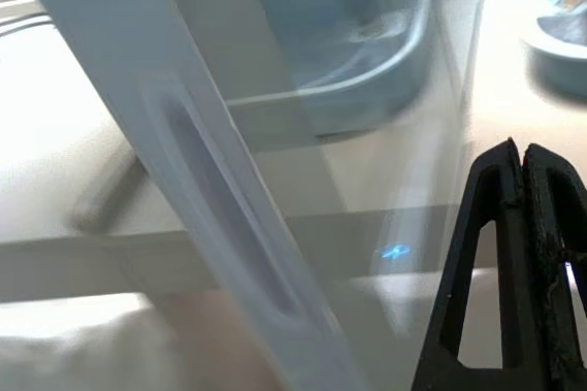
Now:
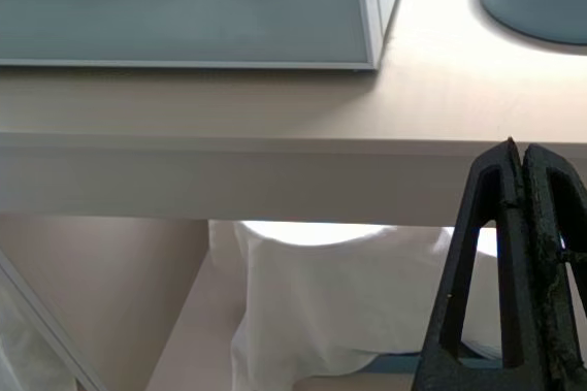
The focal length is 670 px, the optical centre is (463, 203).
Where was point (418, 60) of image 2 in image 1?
[489, 130]
